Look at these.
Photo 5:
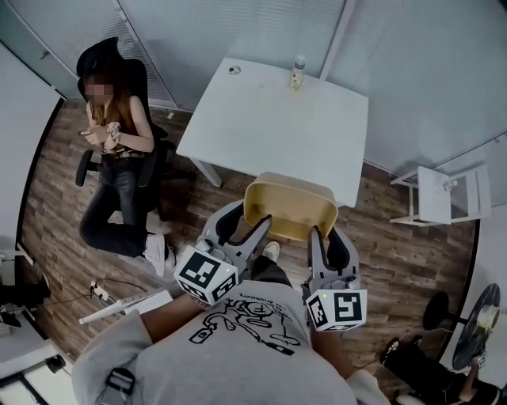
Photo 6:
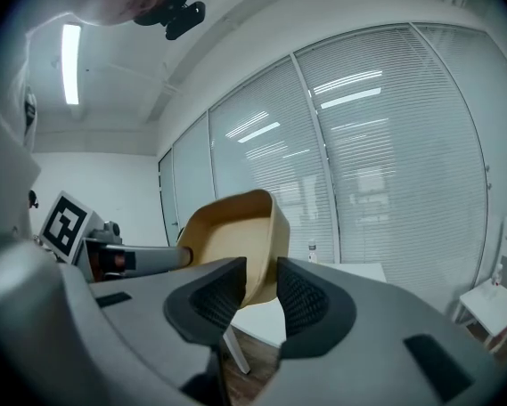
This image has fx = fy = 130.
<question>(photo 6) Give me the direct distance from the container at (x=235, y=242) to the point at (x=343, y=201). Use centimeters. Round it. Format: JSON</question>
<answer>{"estimate_cm": 75}</answer>
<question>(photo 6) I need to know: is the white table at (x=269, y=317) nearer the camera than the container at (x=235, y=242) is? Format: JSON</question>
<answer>{"estimate": false}</answer>
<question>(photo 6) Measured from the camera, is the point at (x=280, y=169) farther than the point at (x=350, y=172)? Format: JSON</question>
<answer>{"estimate": true}</answer>
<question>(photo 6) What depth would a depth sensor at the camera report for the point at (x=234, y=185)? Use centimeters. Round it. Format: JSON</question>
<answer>{"estimate_cm": 120}</answer>
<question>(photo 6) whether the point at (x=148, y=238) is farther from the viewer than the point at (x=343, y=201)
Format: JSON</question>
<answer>{"estimate": true}</answer>
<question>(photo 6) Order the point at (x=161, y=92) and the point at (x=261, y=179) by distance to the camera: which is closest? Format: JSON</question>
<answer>{"estimate": "point at (x=261, y=179)"}</answer>
